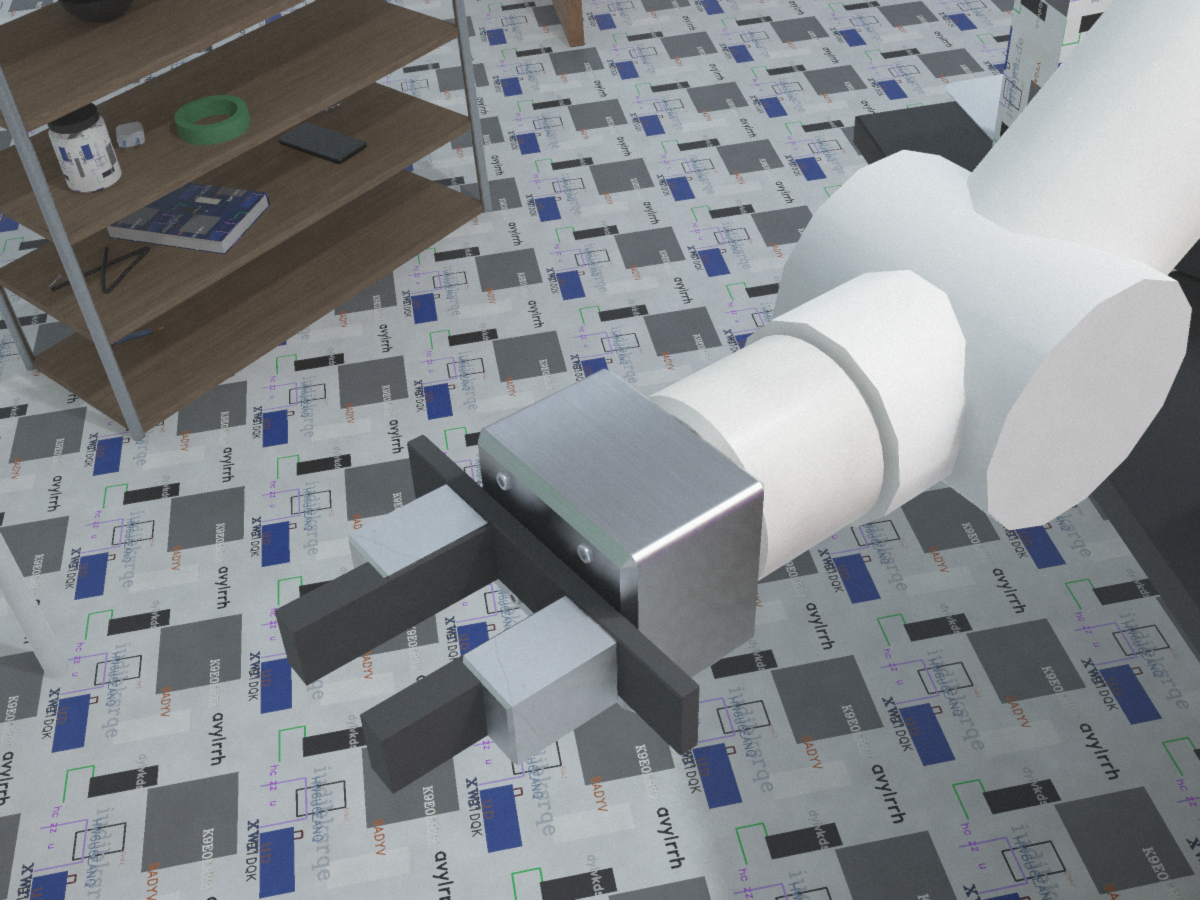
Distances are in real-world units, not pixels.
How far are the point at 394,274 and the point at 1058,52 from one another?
1413 mm

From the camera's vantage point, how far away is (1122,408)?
39.9 centimetres

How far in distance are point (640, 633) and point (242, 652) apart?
138.6 centimetres

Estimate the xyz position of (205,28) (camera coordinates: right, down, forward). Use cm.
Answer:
(-52.5, -56.1, 176.1)

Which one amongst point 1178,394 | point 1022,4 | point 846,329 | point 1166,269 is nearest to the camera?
point 846,329

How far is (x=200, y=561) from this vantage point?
67.97 inches

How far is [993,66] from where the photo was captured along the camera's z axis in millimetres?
2602

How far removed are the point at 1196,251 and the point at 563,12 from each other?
2.050 meters

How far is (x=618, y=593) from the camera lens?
0.312m

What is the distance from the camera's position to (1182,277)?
96.6 centimetres

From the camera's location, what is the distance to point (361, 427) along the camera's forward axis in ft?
6.256

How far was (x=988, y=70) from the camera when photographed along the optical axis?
102.03 inches

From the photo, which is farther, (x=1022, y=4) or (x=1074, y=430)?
(x=1022, y=4)

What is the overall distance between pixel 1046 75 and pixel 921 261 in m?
0.665

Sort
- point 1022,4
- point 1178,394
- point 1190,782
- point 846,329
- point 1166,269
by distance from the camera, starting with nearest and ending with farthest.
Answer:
point 846,329
point 1166,269
point 1178,394
point 1022,4
point 1190,782

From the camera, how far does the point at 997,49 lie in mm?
2655

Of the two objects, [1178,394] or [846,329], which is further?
[1178,394]

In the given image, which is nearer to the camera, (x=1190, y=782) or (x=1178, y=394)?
(x=1178, y=394)

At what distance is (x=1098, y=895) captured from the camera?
1.308 metres

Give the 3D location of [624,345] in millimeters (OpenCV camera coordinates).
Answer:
(37, -159, 2012)

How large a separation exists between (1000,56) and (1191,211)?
2.442 metres

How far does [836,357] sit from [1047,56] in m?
0.703

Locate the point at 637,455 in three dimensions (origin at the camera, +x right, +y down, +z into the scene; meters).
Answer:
(0.009, 0.001, 0.332)
